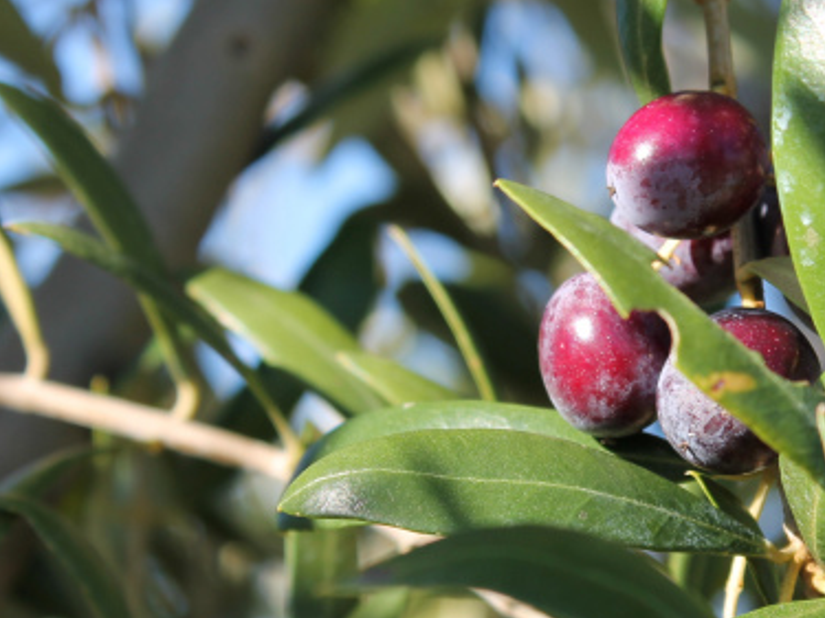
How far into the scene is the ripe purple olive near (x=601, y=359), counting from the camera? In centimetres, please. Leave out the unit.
24
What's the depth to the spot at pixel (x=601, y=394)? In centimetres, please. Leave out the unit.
24
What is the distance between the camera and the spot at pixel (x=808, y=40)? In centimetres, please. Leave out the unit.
22
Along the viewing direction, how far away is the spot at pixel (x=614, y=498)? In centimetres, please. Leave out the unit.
23
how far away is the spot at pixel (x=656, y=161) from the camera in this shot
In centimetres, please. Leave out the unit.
23
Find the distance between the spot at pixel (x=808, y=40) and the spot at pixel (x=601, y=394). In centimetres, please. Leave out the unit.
5
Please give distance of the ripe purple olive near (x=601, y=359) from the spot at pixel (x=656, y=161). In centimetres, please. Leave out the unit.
3
